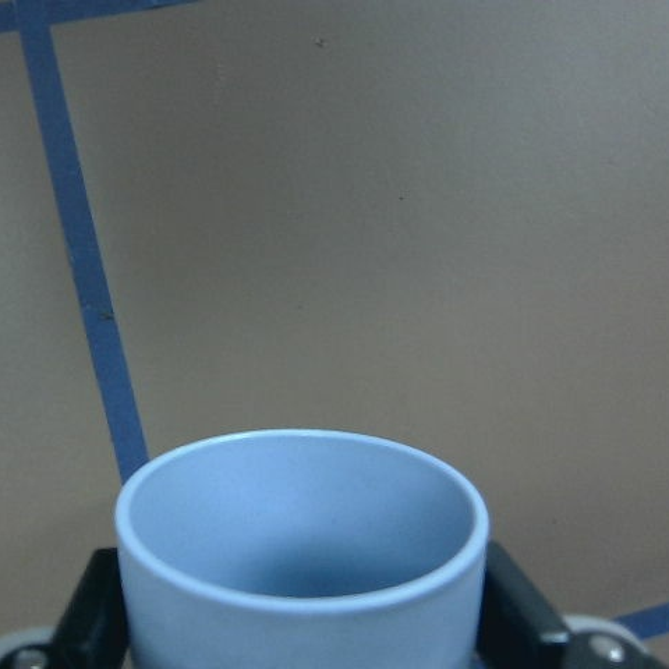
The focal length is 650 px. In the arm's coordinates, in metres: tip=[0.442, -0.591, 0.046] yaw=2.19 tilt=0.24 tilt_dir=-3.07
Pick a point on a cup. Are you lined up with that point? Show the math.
Cup: pixel (280, 549)
Spot straight below the gripper: (293, 569)
Gap right in the picture ≈ 0.001 m
Gap up in the picture ≈ -0.001 m
Picture right, in the arm's axes = (cos(yaw), sin(yaw)) = (cos(2.19), sin(2.19)) = (-0.580, 0.814)
Picture up, in the arm's axes = (-sin(yaw), cos(yaw)) = (-0.814, -0.580)
Move = gap right × picture right + gap up × picture up = 0.001 × (-0.580, 0.814) + (-0.001) × (-0.814, -0.580) = (0.000, 0.001) m
Target = tip + move = (0.442, -0.591) + (0.000, 0.001) = (0.442, -0.590) m
Distance to move = √(0.000² + 0.001²) = 0.001 m
Lined up (within 0.02 m)? 0.001 < 0.02, so yes
